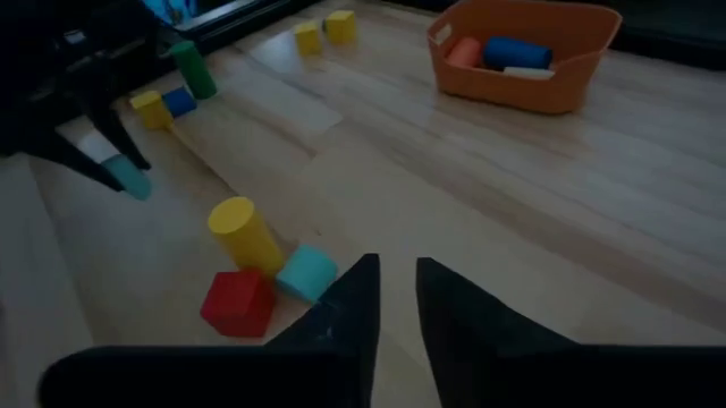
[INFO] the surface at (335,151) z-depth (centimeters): 35
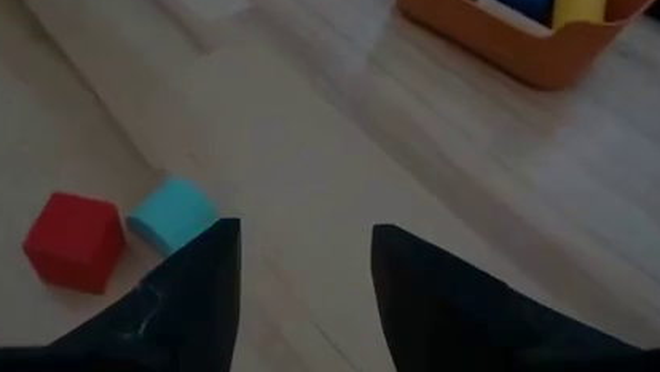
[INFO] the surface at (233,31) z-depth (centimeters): 35
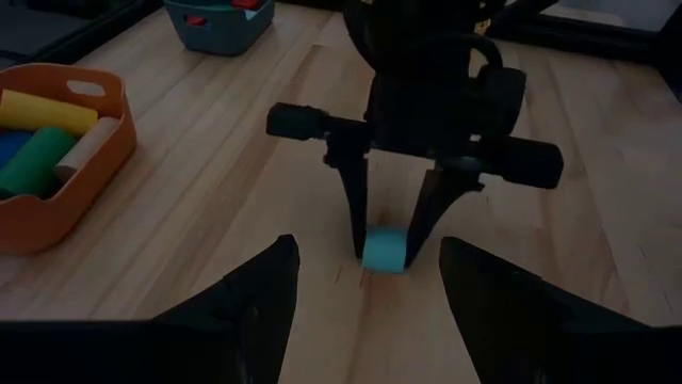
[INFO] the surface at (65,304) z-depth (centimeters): 22
